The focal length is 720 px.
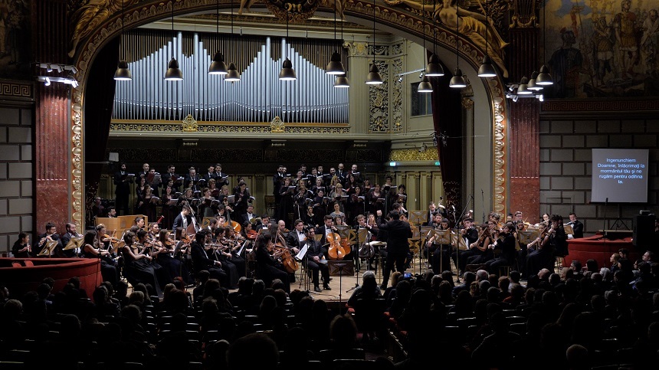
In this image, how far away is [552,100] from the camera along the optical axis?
17.0 meters

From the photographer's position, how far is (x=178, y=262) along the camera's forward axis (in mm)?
13484

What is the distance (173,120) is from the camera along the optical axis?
2083 centimetres

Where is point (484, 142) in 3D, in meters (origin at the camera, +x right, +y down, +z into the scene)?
(3.86, -1.05, 17.83)

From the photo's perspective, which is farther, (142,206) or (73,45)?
(142,206)

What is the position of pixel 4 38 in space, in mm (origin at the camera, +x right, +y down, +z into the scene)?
(-6162, -2779, 13625)

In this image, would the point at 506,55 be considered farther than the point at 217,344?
Yes

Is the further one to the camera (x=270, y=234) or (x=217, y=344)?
(x=270, y=234)

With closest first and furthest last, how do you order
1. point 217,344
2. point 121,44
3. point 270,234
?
point 217,344
point 270,234
point 121,44

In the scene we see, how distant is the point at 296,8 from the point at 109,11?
392 centimetres

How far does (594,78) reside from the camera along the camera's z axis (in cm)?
1688

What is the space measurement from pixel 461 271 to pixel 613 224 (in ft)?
14.0

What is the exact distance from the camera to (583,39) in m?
16.8

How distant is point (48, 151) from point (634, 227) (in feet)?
37.6

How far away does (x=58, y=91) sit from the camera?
46.7 ft

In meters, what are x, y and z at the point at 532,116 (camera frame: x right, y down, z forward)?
(4.84, -1.62, 17.08)

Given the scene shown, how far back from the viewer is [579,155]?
1708cm

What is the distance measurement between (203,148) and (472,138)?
812 centimetres

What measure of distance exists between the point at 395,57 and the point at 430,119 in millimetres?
2784

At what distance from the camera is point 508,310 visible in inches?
315

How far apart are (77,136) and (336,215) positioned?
5743 millimetres

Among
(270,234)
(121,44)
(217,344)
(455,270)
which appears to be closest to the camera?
(217,344)

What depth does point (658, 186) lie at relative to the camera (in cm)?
1681
